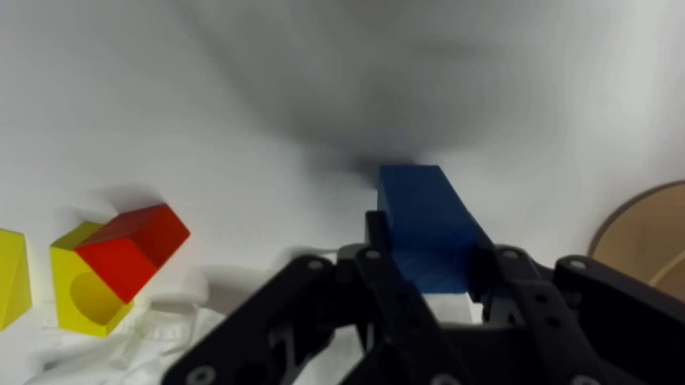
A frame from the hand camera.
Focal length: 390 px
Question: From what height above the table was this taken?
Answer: 19.4 cm

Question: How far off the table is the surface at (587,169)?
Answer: 0.0 cm

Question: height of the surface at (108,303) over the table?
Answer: 1.9 cm

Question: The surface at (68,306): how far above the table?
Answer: 3.0 cm

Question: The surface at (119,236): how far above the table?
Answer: 3.6 cm

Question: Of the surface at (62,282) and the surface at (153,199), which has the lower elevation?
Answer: the surface at (153,199)

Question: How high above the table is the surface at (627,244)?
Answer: 1.9 cm

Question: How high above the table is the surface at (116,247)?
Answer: 3.8 cm

